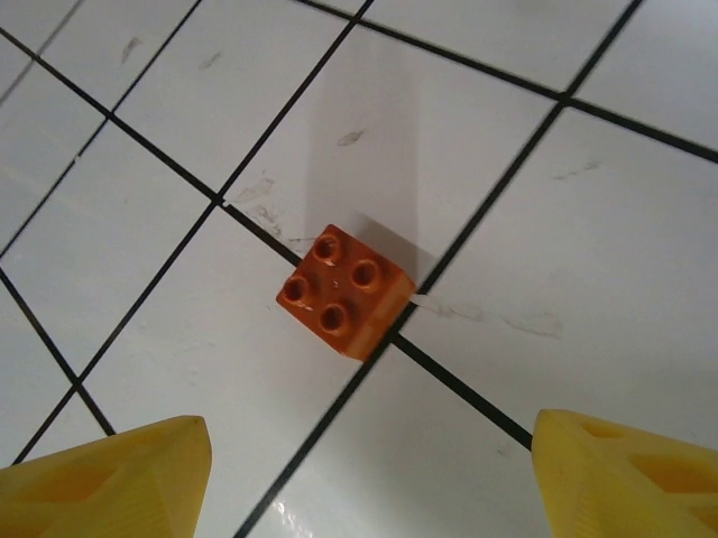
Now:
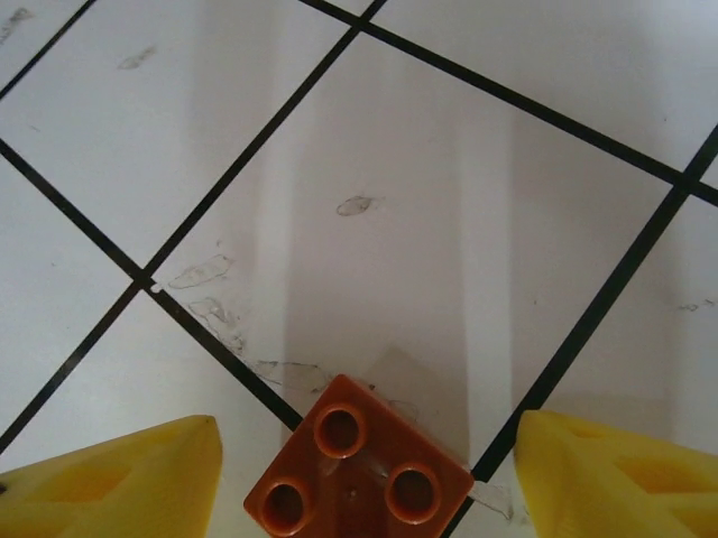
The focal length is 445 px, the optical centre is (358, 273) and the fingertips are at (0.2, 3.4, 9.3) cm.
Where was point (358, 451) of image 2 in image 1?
[337, 260]
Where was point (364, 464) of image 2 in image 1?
[342, 271]
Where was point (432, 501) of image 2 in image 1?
[374, 276]
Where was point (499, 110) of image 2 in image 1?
[446, 66]
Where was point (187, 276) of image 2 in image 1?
[245, 194]
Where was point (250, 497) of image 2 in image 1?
[280, 293]
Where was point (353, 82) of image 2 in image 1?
[350, 58]
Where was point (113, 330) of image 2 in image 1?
[200, 231]
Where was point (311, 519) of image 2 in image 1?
[310, 294]
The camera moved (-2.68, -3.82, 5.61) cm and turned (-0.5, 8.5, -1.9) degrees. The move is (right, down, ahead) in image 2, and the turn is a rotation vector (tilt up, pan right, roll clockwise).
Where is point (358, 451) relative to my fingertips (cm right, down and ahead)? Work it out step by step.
In image 1: (337, 260)
Lens distortion: small
Without the rotation = (337, 260) rotated by (0.5, -8.5, 1.9) degrees = (270, 254)
Parallax in y = 254 - 451 = -197 px
Pixels from centre = 254 - 273 = -19 px
Depth = (focal length × move down - pixels from centre × move ahead) / parallax = (445 × (-3.82) - (-19) × 5.61) / (-197) = (-1699.9 - (-106.59)) / (-197) = -1593.31 / (-197) = 8.1 cm
Right of the camera = (x - centre x) × depth / focal length = (358 - 358) × 8.1 / 445 = 0.0 cm
Down from the camera = (y - centre y) × depth / focal length = (451 - 273) × 8.1 / 445 = 3.2 cm
Offset = (right, down, depth) - fingertips = (0.0, 3.2, 8.1) - (0.2, 3.4, 9.3) = (-0.2, -0.2, -1.2) cm
Would the fingertips close on that exact spot? yes
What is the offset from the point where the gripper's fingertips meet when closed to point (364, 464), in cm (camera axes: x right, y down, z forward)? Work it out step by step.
In image 1: (342, 271)
Lens distortion: small
Without the rotation = (342, 271) rotated by (0.5, -8.5, 1.9) degrees = (275, 265)
Parallax in y = 265 - 464 = -199 px
Pixels from centre = 265 - 273 = -8 px
Depth = (focal length × move down - pixels from centre × move ahead) / parallax = (445 × (-3.82) - (-8) × 5.61) / (-199) = (-1699.9 - (-44.88)) / (-199) = -1655.02 / (-199) = 8.3 cm
Right of the camera = (x - centre x) × depth / focal length = (364 - 358) × 8.3 / 445 = 0.1 cm
Down from the camera = (y - centre y) × depth / focal length = (464 - 273) × 8.3 / 445 = 3.6 cm
Offset = (right, down, depth) - fingertips = (0.1, 3.6, 8.3) - (0.2, 3.4, 9.3) = (-0.1, 0.2, -1.0) cm
Would the fingertips close on that exact spot? yes
